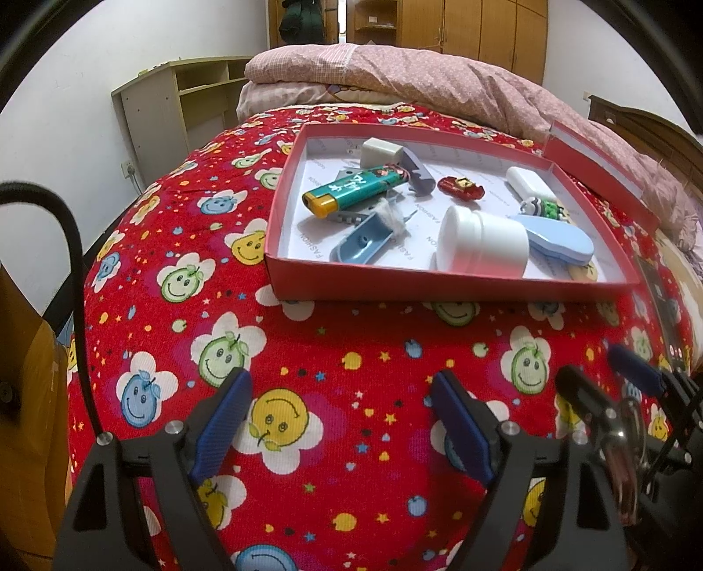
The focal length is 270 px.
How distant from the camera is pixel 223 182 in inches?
8.01

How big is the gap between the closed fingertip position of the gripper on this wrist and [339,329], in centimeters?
2.1

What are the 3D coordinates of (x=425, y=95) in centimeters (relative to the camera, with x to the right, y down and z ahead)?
(22.3, -53.8, 53.2)

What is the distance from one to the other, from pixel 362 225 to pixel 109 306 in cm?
17.3

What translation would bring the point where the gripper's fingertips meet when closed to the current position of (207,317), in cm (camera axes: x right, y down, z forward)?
(-7.1, -2.5, 0.2)

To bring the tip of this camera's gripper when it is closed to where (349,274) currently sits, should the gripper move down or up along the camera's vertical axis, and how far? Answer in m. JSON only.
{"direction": "up", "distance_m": 0.046}

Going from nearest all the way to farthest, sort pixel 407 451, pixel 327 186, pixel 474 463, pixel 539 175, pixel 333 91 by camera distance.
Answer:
pixel 474 463
pixel 407 451
pixel 327 186
pixel 539 175
pixel 333 91

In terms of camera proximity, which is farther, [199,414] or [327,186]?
[327,186]

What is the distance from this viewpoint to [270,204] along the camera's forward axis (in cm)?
18.1

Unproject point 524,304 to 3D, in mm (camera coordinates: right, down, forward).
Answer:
(113, 3, 138)

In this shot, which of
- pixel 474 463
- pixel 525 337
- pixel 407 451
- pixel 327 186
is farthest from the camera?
pixel 327 186

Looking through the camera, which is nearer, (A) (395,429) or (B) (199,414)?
(B) (199,414)

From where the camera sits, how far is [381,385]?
11.6 centimetres

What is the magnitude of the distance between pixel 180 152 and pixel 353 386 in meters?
1.353

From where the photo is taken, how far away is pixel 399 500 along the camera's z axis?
86 mm

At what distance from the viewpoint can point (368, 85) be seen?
54.1 cm

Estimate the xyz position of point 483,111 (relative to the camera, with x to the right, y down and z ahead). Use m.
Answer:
(0.390, -0.514, 0.522)

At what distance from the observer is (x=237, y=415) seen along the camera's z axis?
0.094 metres

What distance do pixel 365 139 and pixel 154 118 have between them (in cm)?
127.9

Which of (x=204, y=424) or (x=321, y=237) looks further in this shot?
(x=321, y=237)

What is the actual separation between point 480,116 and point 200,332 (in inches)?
31.78

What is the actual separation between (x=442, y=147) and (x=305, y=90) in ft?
1.908

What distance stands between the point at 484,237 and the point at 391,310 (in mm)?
60

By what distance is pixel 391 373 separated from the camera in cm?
11.9

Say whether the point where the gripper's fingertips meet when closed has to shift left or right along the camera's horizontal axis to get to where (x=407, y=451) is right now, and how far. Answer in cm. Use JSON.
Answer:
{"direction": "right", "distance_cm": 2.9}

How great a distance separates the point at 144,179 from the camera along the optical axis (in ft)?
3.457

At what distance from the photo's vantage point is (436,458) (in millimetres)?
96
